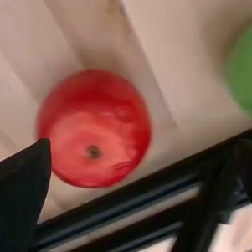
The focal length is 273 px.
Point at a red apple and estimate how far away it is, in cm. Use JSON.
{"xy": [94, 127], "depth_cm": 16.6}
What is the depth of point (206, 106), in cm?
22.9
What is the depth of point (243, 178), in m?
0.101
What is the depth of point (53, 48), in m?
0.191
